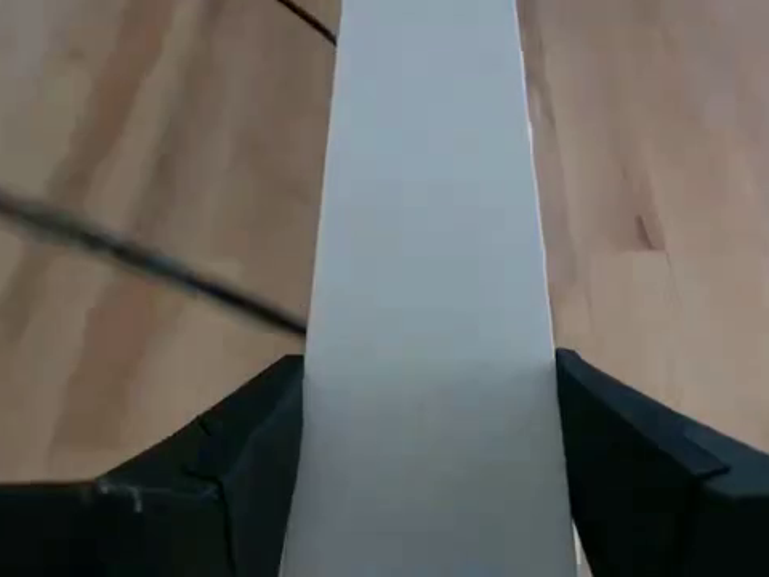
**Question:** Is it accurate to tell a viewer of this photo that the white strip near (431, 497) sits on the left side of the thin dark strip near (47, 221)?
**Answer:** no

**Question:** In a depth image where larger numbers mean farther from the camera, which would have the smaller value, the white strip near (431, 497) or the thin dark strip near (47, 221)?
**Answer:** the white strip

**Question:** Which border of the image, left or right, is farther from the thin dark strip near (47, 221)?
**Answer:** right

